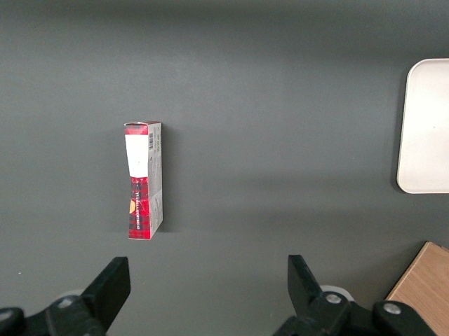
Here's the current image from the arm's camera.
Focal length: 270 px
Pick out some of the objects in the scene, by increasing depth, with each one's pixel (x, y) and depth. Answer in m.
- red and white box: [143, 140]; 0.429 m
- brown wooden block: [424, 286]; 0.528 m
- white tray: [424, 162]; 0.539 m

